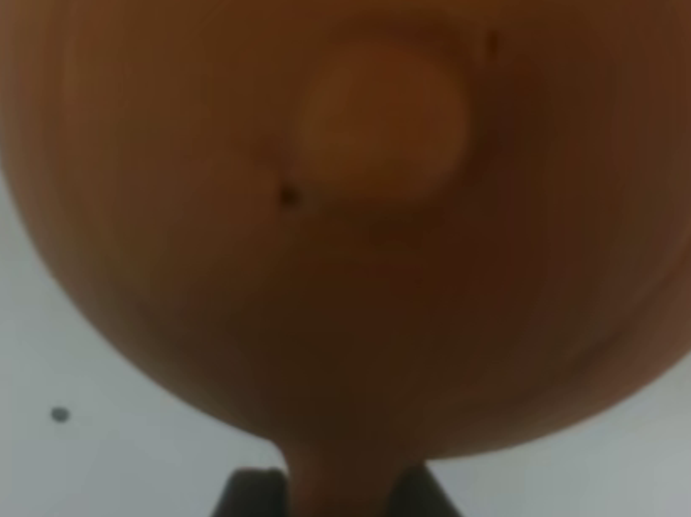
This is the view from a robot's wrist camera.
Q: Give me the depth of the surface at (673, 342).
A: Roughly 15.8 centimeters from the viewpoint.
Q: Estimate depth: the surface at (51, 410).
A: I'd estimate 17.7 centimeters.
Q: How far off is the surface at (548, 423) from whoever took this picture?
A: Estimated at 16.2 centimeters.
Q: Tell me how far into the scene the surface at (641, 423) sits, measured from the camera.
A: Somewhere near 16.5 centimeters.
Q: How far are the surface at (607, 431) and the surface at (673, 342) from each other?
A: That's roughly 1.9 centimeters.
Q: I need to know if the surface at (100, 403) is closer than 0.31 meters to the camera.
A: Yes
